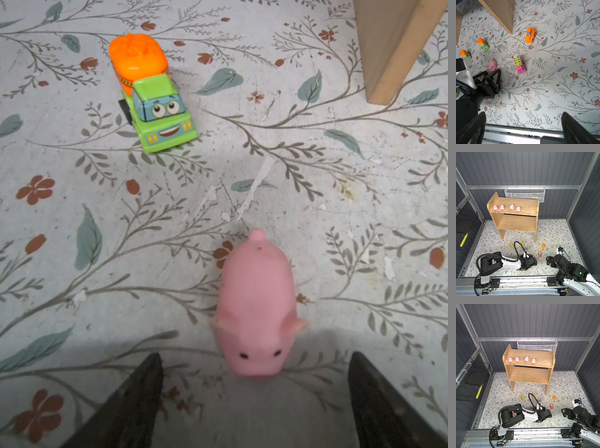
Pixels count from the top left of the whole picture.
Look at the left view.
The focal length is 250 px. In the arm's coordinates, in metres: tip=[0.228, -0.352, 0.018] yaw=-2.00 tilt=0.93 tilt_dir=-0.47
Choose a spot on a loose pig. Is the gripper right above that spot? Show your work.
Loose pig: at (255, 306)
Spot straight below the gripper: (252, 370)
Offset right in the picture: about 0.000 m
Offset up in the picture: about 0.017 m
Picture right, in the arm's axes = (cos(yaw), sin(yaw)) = (cos(-2.00), sin(-2.00)) = (-0.416, -0.909)
Picture up, in the arm's axes = (-sin(yaw), cos(yaw)) = (0.909, -0.416)
Move = offset right * picture right + offset up * picture up = 0.000 * (-0.416, -0.909) + 0.017 * (0.909, -0.416) = (0.015, -0.007) m
Goal = tip + move = (0.228, -0.352) + (0.015, -0.007) = (0.243, -0.359) m
Length of the move = sqrt(0.015^2 + (-0.007)^2) = 0.017 m
Lined up (within 0.02 m)? 0.017 < 0.02, so yes
